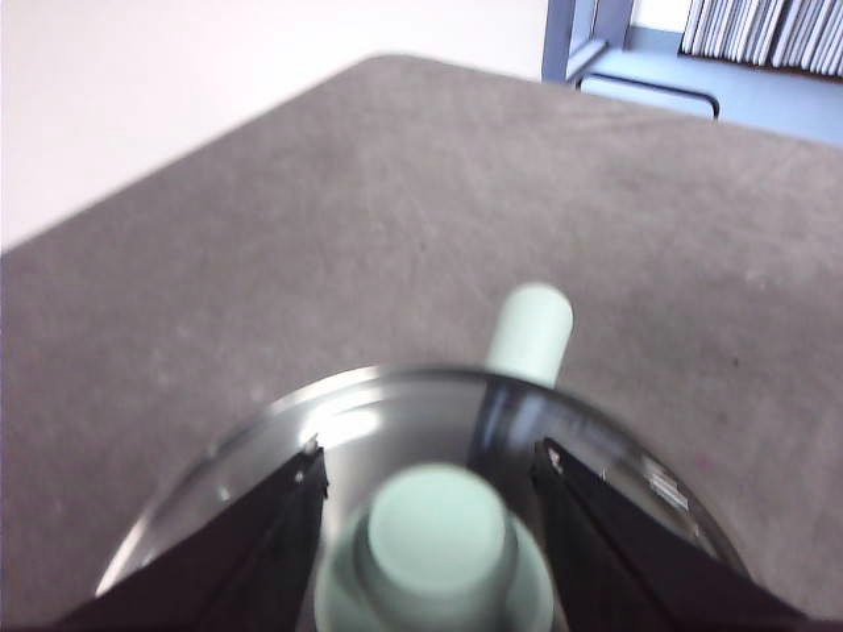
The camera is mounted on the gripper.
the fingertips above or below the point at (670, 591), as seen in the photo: above
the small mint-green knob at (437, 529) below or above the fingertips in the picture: below
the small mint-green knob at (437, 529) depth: 11.3 cm
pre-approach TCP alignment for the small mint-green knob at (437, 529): right 0.0 cm and down 0.6 cm
